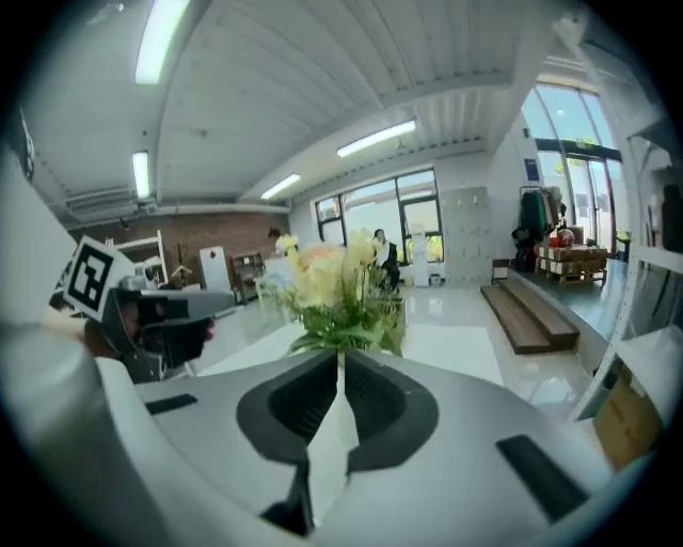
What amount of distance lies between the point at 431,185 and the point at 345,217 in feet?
7.929

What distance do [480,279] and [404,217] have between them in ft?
7.082

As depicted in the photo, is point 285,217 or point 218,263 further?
point 285,217

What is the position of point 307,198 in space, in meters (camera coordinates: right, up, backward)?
(-0.989, 2.168, -4.476)

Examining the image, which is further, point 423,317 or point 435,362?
point 423,317

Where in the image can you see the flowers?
(335, 287)

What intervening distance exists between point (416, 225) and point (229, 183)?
4.117 m

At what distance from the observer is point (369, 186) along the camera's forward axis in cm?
391.9

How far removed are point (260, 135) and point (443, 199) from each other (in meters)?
3.192

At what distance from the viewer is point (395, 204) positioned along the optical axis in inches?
145.14

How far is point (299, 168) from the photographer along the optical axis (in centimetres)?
309.1

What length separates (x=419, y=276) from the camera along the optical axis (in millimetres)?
3090

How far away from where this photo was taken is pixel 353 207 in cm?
431.0

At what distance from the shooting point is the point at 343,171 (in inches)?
142.07

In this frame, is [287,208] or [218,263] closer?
[218,263]

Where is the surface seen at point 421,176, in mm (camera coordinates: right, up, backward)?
(1846, 2191, -3195)

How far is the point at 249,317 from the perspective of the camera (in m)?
2.901

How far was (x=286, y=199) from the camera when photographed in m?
4.782
